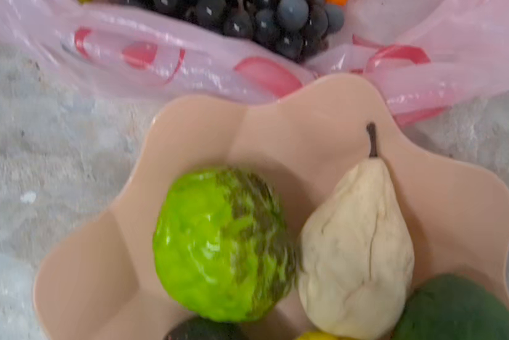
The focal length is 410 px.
Is it false that the bowl near (x=460, y=197) sits left of the photo's centre? yes
Which way should the gripper drift, left or right, to bump into the pear? right
With columns numbered from the right edge, is the column shift that would bring the pear to the centre negative or positive? positive
